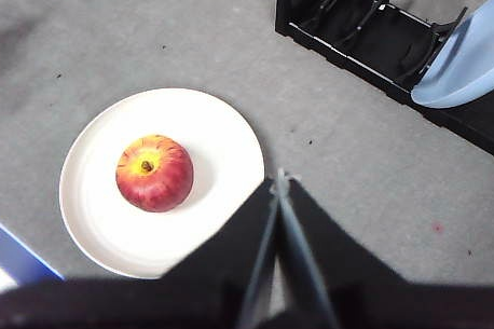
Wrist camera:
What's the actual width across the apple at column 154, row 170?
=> About 7.2 cm
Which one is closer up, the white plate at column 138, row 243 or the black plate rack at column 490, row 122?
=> The white plate
